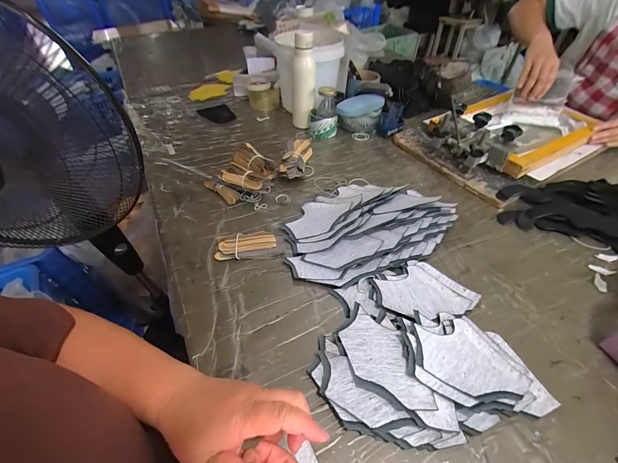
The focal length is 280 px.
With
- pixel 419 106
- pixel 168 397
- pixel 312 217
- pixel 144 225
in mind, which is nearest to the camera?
pixel 168 397

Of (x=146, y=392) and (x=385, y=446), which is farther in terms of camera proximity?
(x=385, y=446)

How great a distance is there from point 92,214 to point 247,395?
466mm

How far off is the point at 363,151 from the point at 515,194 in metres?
0.363

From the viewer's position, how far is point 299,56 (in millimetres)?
722

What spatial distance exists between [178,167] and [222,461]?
24.73 inches

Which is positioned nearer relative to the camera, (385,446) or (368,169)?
(385,446)

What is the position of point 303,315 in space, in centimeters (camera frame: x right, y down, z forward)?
(-0.9, 12.8, 42.6)

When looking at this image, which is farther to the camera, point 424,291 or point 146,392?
point 424,291

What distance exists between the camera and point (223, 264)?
0.487 meters

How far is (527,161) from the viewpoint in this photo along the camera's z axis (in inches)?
24.42

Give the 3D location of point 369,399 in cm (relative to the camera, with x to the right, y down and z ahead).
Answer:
(7.1, 19.8, 33.2)

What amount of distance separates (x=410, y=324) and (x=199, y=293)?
321 millimetres

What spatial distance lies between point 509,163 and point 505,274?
0.951 feet

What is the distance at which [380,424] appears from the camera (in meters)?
0.313

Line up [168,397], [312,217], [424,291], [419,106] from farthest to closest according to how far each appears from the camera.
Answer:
[419,106] → [312,217] → [424,291] → [168,397]

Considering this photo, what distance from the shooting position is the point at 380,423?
31.3 cm

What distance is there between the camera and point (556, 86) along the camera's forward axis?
0.710 meters

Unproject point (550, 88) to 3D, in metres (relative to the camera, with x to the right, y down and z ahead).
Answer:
(0.611, -0.362, 0.715)

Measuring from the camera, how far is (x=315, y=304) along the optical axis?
0.443 metres

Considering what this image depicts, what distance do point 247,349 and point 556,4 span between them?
3.889 ft

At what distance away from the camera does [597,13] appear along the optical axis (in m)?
0.749

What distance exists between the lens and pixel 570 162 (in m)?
0.684
